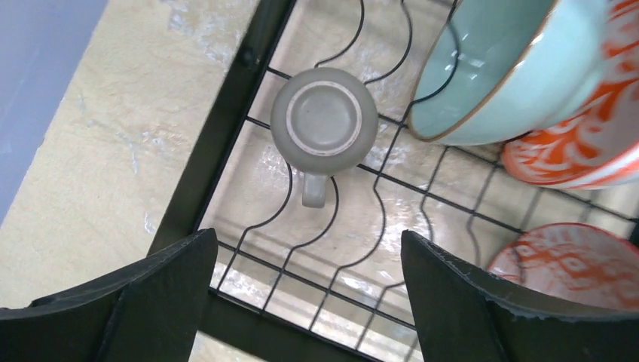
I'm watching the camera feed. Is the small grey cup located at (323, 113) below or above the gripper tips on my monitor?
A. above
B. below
A.
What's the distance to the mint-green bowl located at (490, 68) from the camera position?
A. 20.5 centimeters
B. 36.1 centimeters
A.
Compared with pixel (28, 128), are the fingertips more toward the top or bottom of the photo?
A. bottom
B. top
A.
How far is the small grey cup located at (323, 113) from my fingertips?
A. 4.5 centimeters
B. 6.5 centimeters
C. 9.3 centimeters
B.
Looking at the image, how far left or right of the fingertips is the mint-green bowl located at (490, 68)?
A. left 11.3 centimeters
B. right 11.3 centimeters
B.
